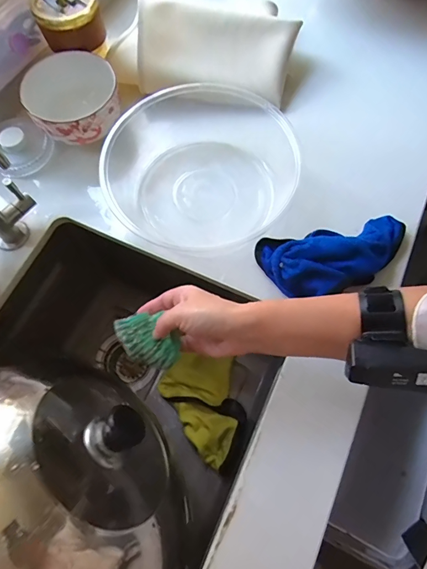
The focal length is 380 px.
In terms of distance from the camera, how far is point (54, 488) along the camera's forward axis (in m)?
0.40

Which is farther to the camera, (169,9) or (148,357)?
(169,9)

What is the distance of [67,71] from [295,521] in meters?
0.59

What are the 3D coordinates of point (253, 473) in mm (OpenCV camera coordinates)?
(42, 194, 397)

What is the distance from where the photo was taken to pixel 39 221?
0.51 metres

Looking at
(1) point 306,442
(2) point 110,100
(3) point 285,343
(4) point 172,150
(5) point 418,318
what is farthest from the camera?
(4) point 172,150

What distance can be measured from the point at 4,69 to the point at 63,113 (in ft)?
0.40

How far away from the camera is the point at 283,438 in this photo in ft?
1.32

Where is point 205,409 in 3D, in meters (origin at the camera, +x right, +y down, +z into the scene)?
(-0.011, 0.195, 0.600)

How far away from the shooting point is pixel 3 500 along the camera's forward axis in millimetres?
330

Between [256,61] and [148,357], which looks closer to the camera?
[148,357]

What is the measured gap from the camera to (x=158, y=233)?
0.49 metres

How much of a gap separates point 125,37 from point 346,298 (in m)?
0.48

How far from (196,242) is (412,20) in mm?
567

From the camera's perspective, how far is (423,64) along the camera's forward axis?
685mm

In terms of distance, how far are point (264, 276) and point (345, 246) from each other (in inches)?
3.98

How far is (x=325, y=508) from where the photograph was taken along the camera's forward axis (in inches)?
14.95

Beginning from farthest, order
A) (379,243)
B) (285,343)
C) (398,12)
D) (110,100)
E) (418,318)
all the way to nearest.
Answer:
(398,12) > (110,100) > (379,243) > (285,343) > (418,318)

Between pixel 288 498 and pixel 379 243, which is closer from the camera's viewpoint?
pixel 288 498

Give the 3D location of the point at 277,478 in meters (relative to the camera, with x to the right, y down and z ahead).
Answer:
(0.066, 0.197, 0.393)

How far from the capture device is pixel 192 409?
0.60 meters

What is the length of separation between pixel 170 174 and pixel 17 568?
0.45 metres

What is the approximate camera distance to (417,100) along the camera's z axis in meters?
0.77
